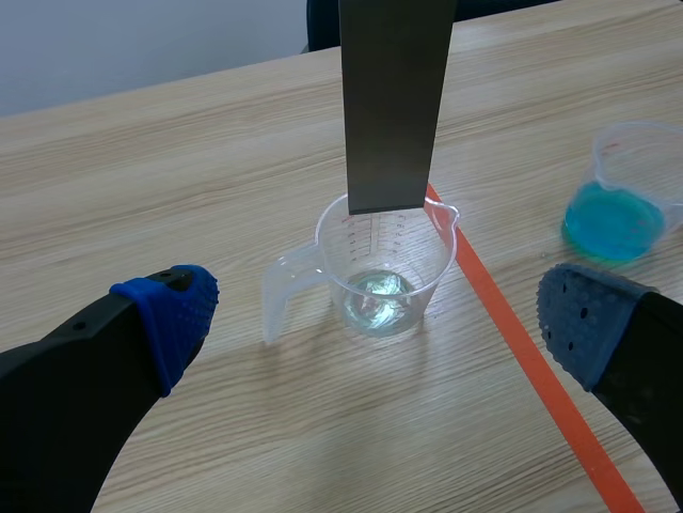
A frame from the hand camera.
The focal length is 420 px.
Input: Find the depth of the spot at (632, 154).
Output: 14.2 inches.
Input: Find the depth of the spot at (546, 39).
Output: 22.8 inches.
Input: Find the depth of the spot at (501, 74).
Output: 21.0 inches.
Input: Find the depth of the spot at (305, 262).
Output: 14.3 inches.
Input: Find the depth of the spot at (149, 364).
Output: 3.6 inches.
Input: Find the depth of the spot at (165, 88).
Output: 20.9 inches.
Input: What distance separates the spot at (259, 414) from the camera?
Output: 11.9 inches.
